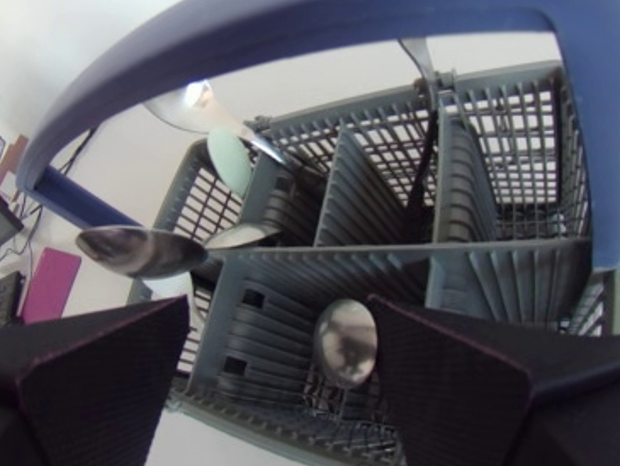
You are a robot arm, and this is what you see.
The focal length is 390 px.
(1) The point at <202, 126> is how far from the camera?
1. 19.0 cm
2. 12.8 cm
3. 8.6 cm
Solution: 1. 19.0 cm
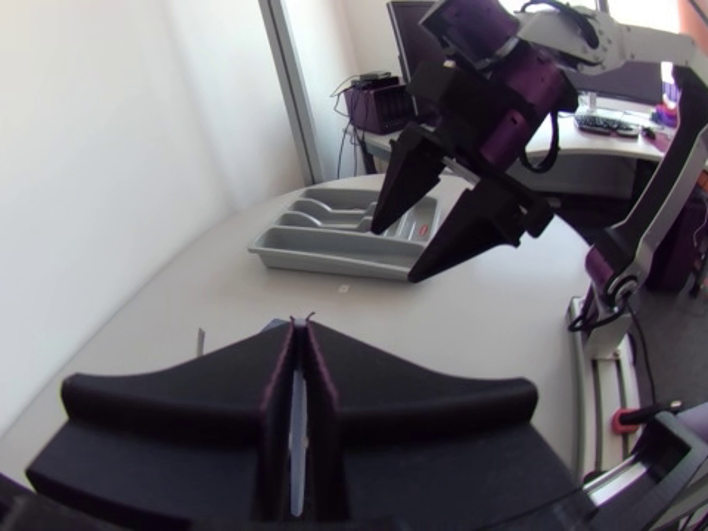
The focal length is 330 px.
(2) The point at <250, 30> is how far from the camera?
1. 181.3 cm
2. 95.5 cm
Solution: 2. 95.5 cm
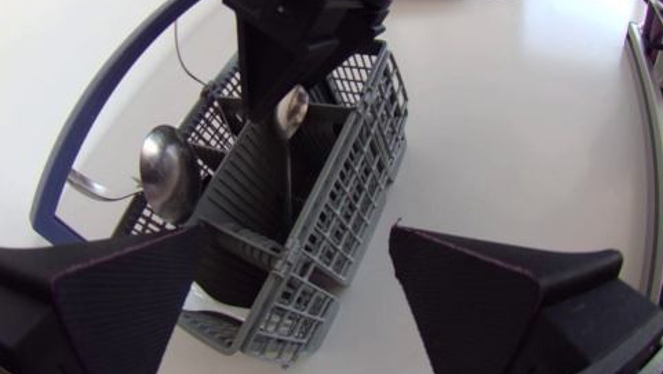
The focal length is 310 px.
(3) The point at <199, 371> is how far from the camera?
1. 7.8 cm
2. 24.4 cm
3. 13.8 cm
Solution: 2. 24.4 cm
